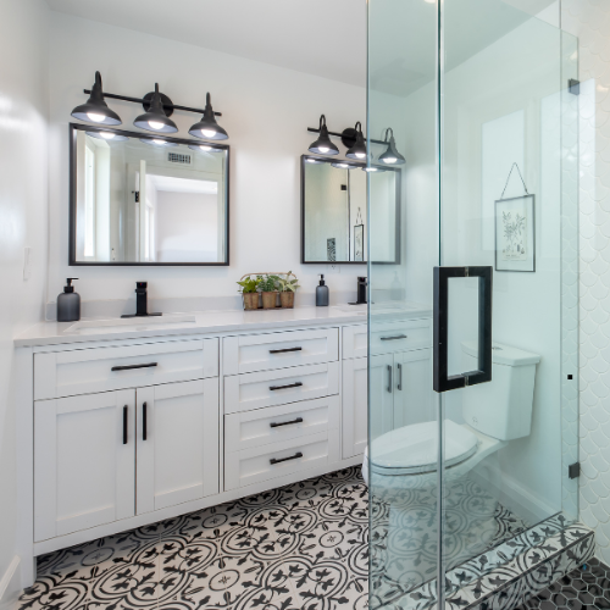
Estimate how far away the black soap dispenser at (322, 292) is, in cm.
244.3
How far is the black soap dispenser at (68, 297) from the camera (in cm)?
180.6
